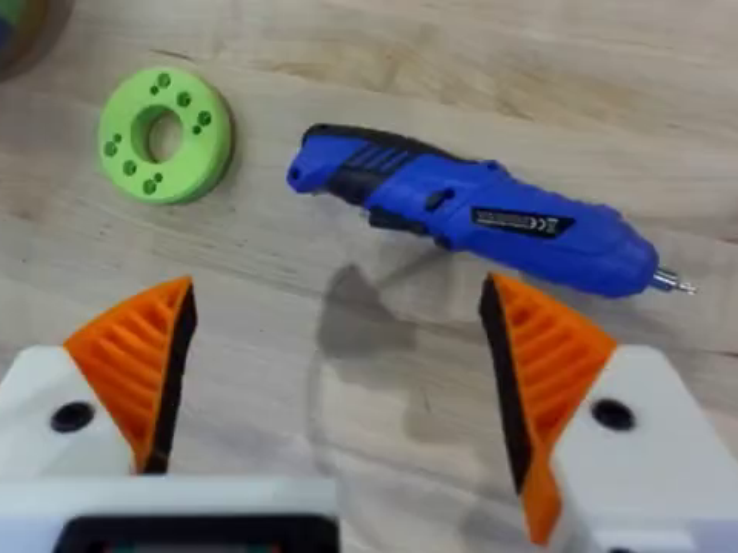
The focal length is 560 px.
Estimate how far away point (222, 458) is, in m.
0.373
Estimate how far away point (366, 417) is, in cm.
35.1
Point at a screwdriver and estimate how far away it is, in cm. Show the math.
Location: (442, 197)
Opposite edges: (299, 152), (659, 264)
Size in pixels = √((659 − 299)² + (264 − 152)²) = 377 px
Actual size ≈ 18.9 cm
Depth = focal length × actual size / size in pixels = 560 × 18.9 / 377 = 28.1 cm
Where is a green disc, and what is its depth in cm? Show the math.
Location: (162, 91)
Opposite edges: (165, 68), (165, 203)
Size in pixels = 203 − 68 = 135 px
Actual size ≈ 8.6 cm
Depth = focal length × actual size / size in pixels = 560 × 8.6 / 135 = 35.7 cm
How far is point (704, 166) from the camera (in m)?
0.309
